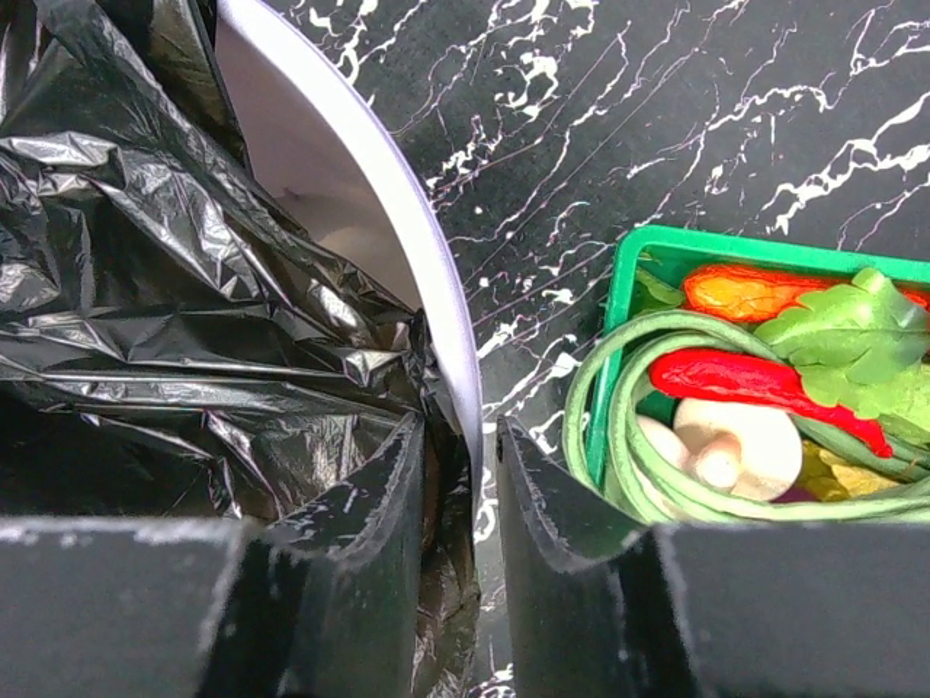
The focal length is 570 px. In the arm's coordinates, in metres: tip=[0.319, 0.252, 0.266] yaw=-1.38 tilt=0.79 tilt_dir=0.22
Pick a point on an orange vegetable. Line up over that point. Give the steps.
Orange vegetable: pixel (731, 291)
Where the gripper would land: (464, 429)
Gap right in the image ≈ 0.151 m
Gap up in the image ≈ 0.041 m
Image right, in the arm's axes = (cos(yaw), sin(yaw)) = (cos(-1.38), sin(-1.38)) = (0.190, -0.982)
Image up, in the arm's axes = (-sin(yaw), cos(yaw)) = (0.982, 0.190)
Move = gap right × image right + gap up × image up = 0.151 × (0.190, -0.982) + 0.041 × (0.982, 0.190) = (0.069, -0.140) m
New position = tip + move = (0.319, 0.252) + (0.069, -0.140) = (0.388, 0.112) m
Distance to move = √(0.069² + (-0.140)²) = 0.156 m
Lined up already (within 0.02 m)? 0.156 ≥ 0.02, so no
